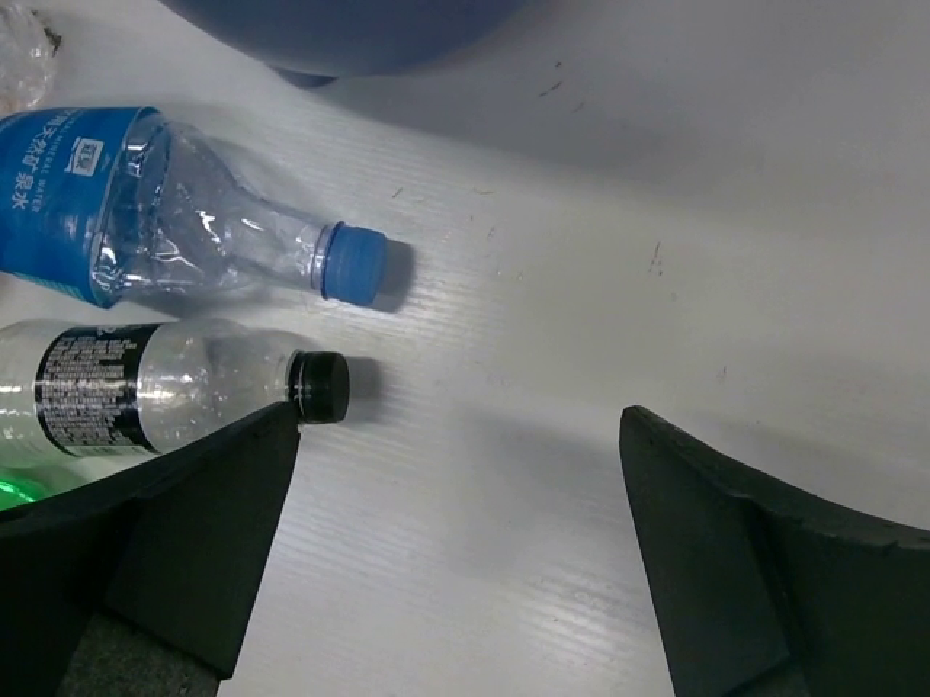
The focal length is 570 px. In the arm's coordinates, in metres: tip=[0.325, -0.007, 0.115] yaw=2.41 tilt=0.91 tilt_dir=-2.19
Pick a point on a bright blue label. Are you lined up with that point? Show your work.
Bright blue label: pixel (60, 153)
Where the gripper would land if lowered straight down: (499, 396)
Error right in the image ≈ -0.172 m
Error up in the image ≈ 0.097 m
Image right, in the arm's axes = (cos(yaw), sin(yaw)) = (cos(2.41), sin(2.41)) = (-0.744, 0.668)
Image up, in the arm's axes = (-sin(yaw), cos(yaw)) = (-0.668, -0.744)
Move = error right × image right + error up × image up = -0.172 × (-0.744, 0.668) + 0.097 × (-0.668, -0.744) = (0.063, -0.187) m
Target = tip + move = (0.325, -0.007) + (0.063, -0.187) = (0.388, -0.194) m
Length of the move = √(0.063² + (-0.187)²) = 0.197 m
Lined up (within 0.02 m)? 0.197 ≥ 0.02, so no
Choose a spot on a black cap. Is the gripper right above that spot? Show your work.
Black cap: pixel (317, 381)
Where the gripper would land if lowered straight down: (499, 396)
Error right in the image ≈ -0.069 m
Error up in the image ≈ 0.007 m
Image right, in the arm's axes = (cos(yaw), sin(yaw)) = (cos(2.41), sin(2.41)) = (-0.744, 0.668)
Image up, in the arm's axes = (-sin(yaw), cos(yaw)) = (-0.668, -0.744)
Move = error right × image right + error up × image up = -0.069 × (-0.744, 0.668) + 0.007 × (-0.668, -0.744) = (0.047, -0.051) m
Target = tip + move = (0.325, -0.007) + (0.047, -0.051) = (0.372, -0.058) m
Length of the move = √(0.047² + (-0.051)²) = 0.069 m
Lined up (within 0.02 m)? 0.069 ≥ 0.02, so no
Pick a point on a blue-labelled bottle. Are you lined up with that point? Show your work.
Blue-labelled bottle: pixel (124, 209)
Where the gripper would land if lowered straight down: (499, 396)
Error right in the image ≈ -0.145 m
Error up in the image ≈ 0.074 m
Image right, in the arm's axes = (cos(yaw), sin(yaw)) = (cos(2.41), sin(2.41)) = (-0.744, 0.668)
Image up, in the arm's axes = (-sin(yaw), cos(yaw)) = (-0.668, -0.744)
Move = error right × image right + error up × image up = -0.145 × (-0.744, 0.668) + 0.074 × (-0.668, -0.744) = (0.058, -0.152) m
Target = tip + move = (0.325, -0.007) + (0.058, -0.152) = (0.383, -0.159) m
Length of the move = √(0.058² + (-0.152)²) = 0.163 m
Lined up (within 0.02 m)? 0.163 ≥ 0.02, so no
